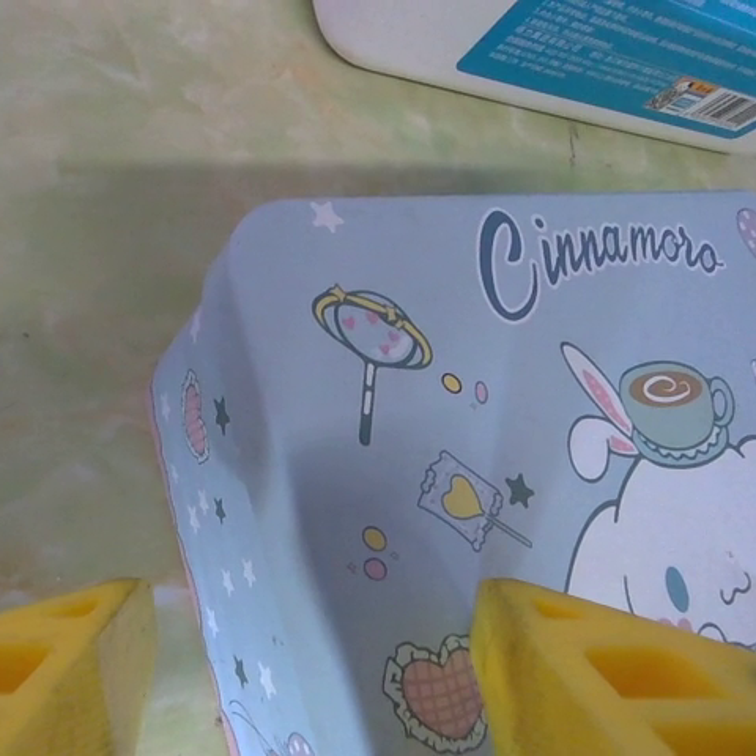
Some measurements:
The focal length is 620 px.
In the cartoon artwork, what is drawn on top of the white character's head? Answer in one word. Cup
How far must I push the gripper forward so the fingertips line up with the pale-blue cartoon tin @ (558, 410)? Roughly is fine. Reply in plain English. Something like 3 centimeters.
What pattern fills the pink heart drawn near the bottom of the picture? A criss-cross grid
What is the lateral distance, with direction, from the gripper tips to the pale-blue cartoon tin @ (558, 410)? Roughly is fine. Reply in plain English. 5 centimeters to the right, roughly.
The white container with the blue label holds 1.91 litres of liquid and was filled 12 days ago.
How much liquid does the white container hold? 1.91 litres
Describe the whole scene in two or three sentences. A pale blue box or tin with cartoon drawings lies on a greenish, marbled surface, and part of a white container with a blue label shows at the top right. Two yellow gripper fingers reach in from the bottom of the view, one of them over the cartoon box.
